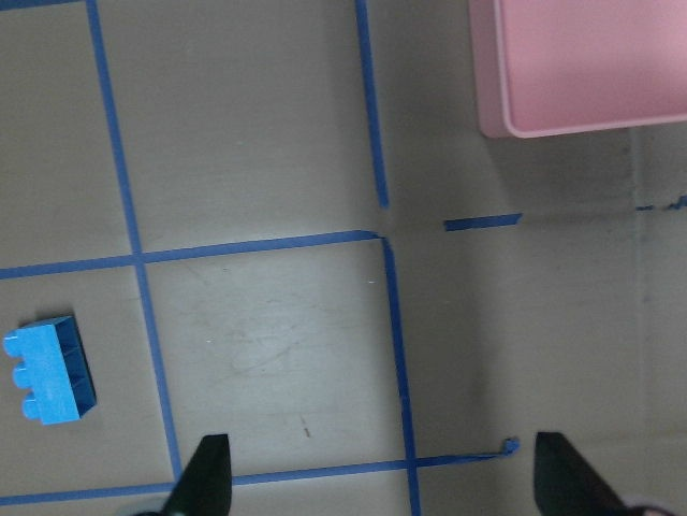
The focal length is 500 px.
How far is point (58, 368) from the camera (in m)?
0.46
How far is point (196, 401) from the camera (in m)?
0.50
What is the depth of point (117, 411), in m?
0.50
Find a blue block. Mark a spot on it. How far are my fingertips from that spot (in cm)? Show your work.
Where the fingertips would meet: at (384, 438), depth ~ 16.0 cm
Blue block: at (49, 371), depth ~ 46.4 cm
Ahead = object depth - fingertip depth = 46.4 - 16.0 = 30.4 cm
Right of the fingertips ~ -28.9 cm
Down from the fingertips ~ 4.7 cm
Straight-line distance = sqrt(ahead**2 + right**2 + down**2) = sqrt(30.4**2 + (-28.9)**2 + 4.7**2) = 42.2 cm
